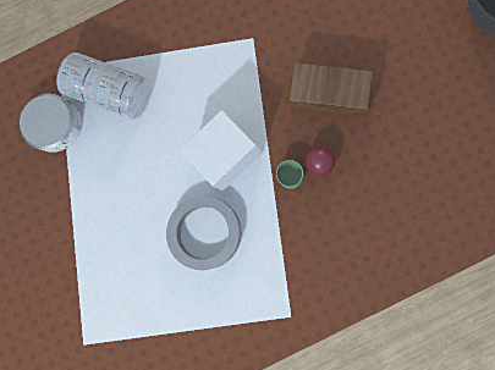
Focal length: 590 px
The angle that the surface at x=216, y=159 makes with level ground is 0 deg.
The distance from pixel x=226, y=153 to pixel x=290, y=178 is 11.4 cm.
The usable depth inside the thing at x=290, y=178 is 2.7 cm.
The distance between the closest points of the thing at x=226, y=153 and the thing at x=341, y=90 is 7.9 cm.
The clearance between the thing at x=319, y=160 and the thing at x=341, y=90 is 5.6 cm.
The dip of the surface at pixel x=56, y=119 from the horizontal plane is 0 deg.
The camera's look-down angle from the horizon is 80 deg.
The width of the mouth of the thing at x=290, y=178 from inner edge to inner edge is 3.6 cm.
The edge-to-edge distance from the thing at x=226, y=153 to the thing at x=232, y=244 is 1.4 cm.
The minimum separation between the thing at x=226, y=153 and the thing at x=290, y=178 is 3.5 cm.
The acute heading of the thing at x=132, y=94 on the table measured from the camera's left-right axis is 21 deg.
